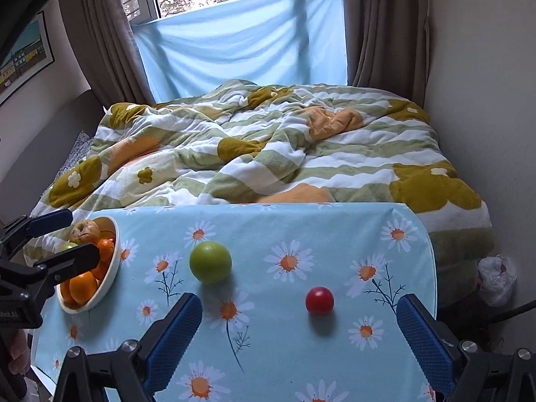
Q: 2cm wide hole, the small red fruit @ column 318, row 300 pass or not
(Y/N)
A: N
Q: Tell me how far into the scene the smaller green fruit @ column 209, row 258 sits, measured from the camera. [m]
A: approx. 0.253m
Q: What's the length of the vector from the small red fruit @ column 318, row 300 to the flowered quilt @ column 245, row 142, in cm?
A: approx. 60.9cm
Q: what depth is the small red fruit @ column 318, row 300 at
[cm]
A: approx. 23.7cm
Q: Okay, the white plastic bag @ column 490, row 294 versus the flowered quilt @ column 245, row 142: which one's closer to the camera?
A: the white plastic bag
